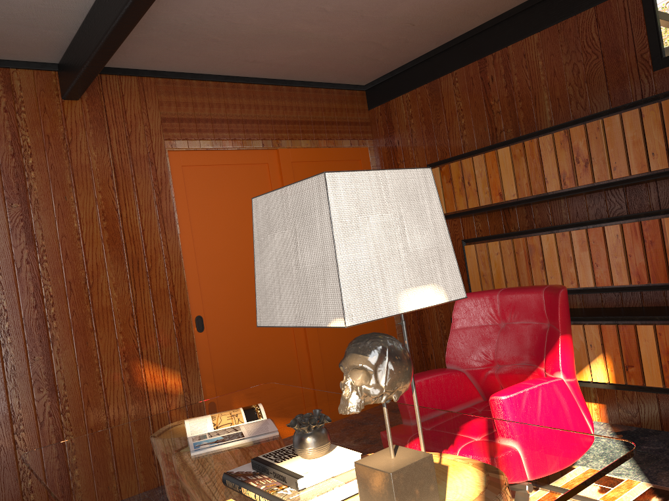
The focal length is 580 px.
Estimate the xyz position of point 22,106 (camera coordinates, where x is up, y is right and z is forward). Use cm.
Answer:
(81, -176, 328)

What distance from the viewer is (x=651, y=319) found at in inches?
114

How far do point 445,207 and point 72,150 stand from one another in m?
2.33

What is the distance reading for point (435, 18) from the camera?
3586 millimetres

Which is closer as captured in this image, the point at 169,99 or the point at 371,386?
the point at 371,386

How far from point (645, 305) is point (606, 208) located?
1.88ft

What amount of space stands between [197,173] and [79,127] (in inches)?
30.8

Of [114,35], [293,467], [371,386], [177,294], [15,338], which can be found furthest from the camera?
[177,294]

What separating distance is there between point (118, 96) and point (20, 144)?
0.65 metres

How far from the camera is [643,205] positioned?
124 inches

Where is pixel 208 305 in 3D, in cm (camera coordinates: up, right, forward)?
(-36, -84, 387)

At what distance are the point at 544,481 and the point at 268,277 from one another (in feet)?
2.59

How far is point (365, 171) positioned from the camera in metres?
1.09

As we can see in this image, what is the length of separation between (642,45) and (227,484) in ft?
9.71

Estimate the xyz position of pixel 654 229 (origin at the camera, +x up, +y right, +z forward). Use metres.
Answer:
(0.10, 1.54, 2.81)

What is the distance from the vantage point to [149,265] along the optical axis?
11.8 feet

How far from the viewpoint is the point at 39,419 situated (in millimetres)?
3170

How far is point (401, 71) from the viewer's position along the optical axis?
444cm

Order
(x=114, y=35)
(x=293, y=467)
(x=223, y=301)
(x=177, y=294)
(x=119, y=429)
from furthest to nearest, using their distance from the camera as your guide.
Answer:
(x=223, y=301)
(x=177, y=294)
(x=114, y=35)
(x=119, y=429)
(x=293, y=467)

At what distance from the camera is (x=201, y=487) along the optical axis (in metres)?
1.63

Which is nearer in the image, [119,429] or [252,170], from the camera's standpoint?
[119,429]

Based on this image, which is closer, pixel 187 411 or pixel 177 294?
pixel 187 411

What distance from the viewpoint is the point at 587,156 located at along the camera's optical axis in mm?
3039
